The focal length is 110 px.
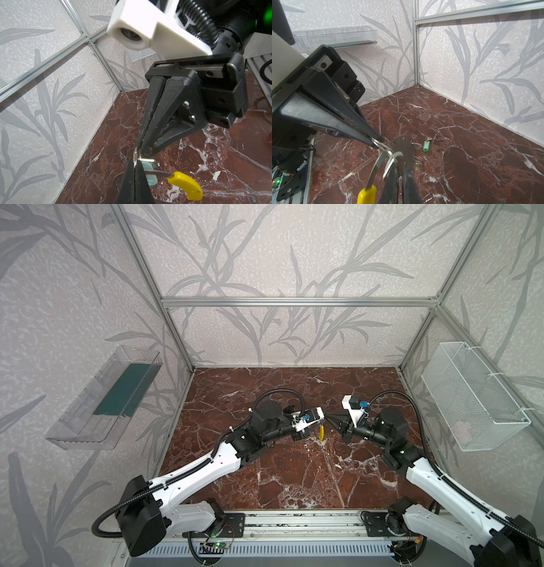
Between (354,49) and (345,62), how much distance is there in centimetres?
60.4

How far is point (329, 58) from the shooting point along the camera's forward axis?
120mm

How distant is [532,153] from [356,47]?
0.859 m

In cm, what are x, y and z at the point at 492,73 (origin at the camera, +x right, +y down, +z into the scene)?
(34.9, -10.9, 51.3)

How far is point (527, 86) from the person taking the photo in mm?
439

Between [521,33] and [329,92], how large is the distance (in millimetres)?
574

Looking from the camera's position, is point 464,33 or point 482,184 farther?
point 464,33

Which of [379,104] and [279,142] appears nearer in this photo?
[279,142]

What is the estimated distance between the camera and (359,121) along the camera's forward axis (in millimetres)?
92

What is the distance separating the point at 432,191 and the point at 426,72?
26.70 inches

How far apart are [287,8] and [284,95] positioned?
2.116 ft

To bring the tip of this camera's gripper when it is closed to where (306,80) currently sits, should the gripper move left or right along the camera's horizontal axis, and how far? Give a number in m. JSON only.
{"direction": "left", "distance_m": 0.080}

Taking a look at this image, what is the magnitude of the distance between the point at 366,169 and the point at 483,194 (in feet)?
1.122

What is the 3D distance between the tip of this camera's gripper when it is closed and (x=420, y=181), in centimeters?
30.6

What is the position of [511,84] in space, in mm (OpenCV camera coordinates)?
(391, -62, 473)

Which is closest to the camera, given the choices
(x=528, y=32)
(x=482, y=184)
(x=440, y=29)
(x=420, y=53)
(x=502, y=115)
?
(x=482, y=184)

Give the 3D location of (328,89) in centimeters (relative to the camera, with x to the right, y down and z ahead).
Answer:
(-7.0, -1.1, 9.5)

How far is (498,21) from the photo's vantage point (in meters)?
0.444

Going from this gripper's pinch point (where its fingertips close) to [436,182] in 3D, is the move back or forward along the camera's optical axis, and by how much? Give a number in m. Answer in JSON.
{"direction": "forward", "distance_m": 0.247}

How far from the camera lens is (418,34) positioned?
783 millimetres

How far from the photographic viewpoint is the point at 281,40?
87 millimetres

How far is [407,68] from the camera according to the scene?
0.869 metres

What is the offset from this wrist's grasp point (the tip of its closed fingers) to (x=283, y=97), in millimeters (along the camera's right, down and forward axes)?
(-94, -54, -7)

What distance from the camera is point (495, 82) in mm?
513

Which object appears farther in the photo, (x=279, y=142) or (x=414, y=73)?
(x=414, y=73)

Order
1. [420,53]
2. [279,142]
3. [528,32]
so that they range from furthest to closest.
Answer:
1. [420,53]
2. [528,32]
3. [279,142]

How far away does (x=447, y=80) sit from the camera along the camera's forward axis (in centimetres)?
71.2
